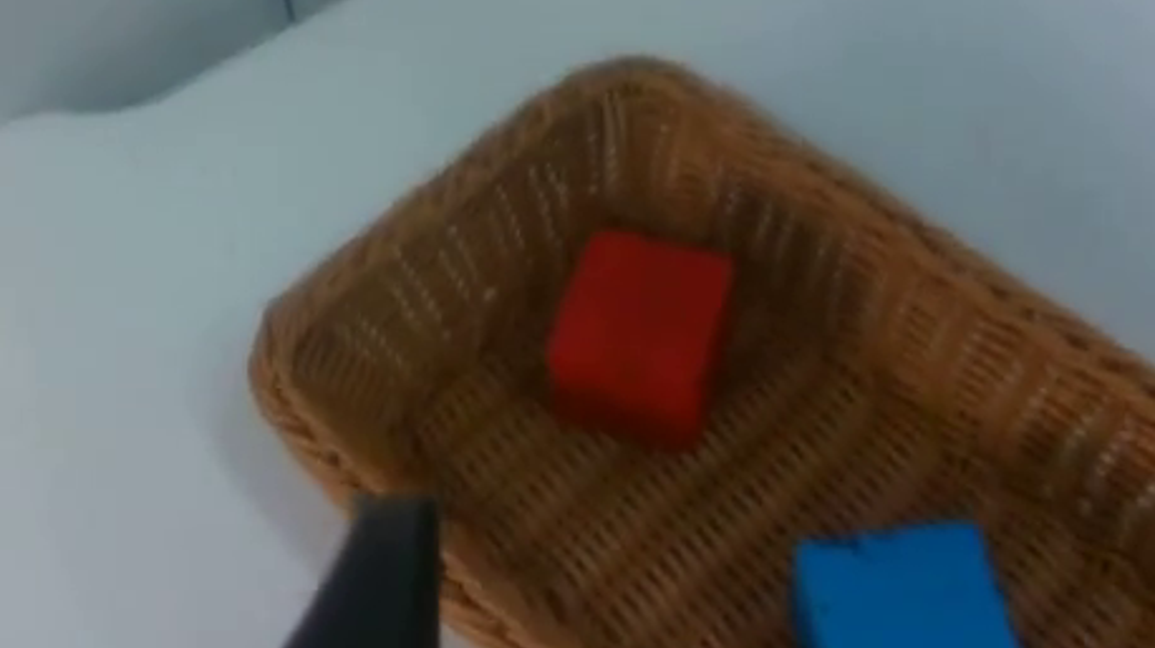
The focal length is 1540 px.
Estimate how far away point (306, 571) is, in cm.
52.1
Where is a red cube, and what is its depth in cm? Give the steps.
Location: (639, 336)
Edges: (613, 431), (661, 238)
Size in the image = sqrt((661 - 613)^2 + (431 - 238)^2) = 199 px
Physical size ≈ 6.6 cm
Depth = focal length * physical size / size in the image = 1540 * 6.6 / 199 = 51.1 cm
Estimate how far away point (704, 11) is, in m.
0.65
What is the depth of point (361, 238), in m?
0.52
